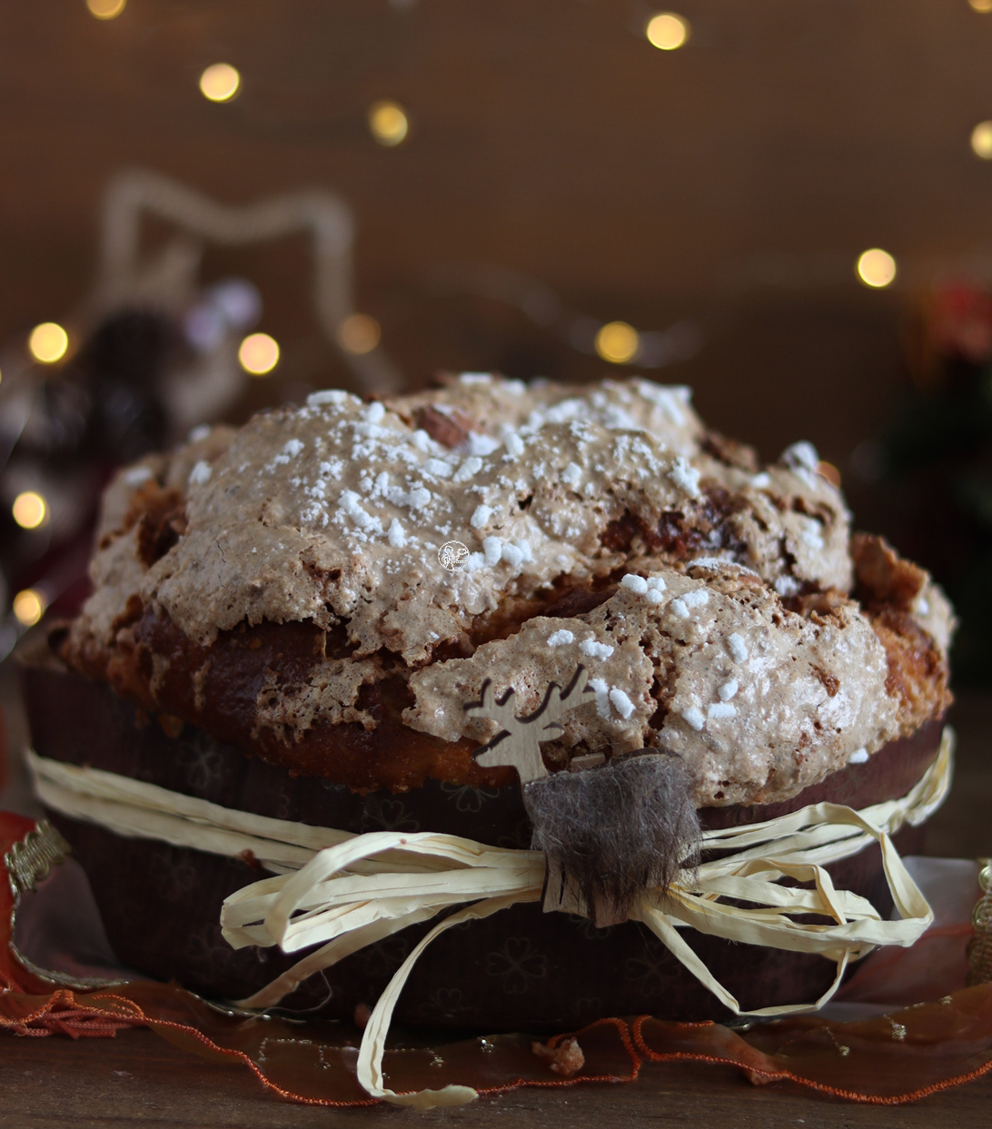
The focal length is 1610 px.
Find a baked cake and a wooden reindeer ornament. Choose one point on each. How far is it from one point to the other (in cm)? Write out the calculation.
Baked cake: pixel (400, 631), depth: about 36.3 cm
Wooden reindeer ornament: pixel (594, 811), depth: about 34.3 cm
Gap in the image plane: about 5.7 cm
Depth gap = 36.3 - 34.3 = 2.0 cm
Straight-line distance = sqrt(gap in the image plane^2 + depth gap^2) = sqrt(5.7^2 + 2.0^2) = 6.0 cm
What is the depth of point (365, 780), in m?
0.36
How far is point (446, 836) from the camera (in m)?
0.36
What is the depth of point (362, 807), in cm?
36.4
